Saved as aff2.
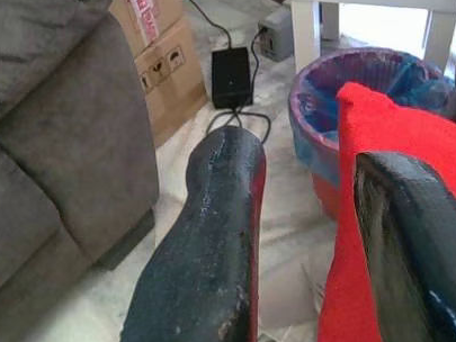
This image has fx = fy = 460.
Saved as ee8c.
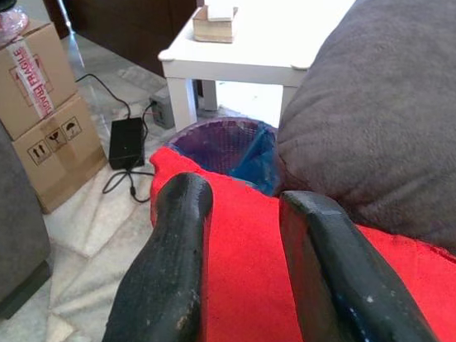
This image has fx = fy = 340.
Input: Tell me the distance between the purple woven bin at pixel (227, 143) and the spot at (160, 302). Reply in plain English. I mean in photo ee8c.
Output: About 68.0 cm, straight-line.
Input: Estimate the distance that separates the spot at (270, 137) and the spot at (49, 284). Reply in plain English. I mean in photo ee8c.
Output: About 58.1 cm apart.
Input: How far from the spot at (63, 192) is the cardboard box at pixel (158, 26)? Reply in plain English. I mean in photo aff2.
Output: The distance is about 41.7 cm.
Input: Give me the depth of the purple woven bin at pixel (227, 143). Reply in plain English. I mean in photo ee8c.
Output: Roughly 73.0 cm from the viewpoint.
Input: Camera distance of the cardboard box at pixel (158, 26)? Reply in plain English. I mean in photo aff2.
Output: 92.4 cm or so.
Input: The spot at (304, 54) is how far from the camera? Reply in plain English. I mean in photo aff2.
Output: Depth: 96.8 cm.
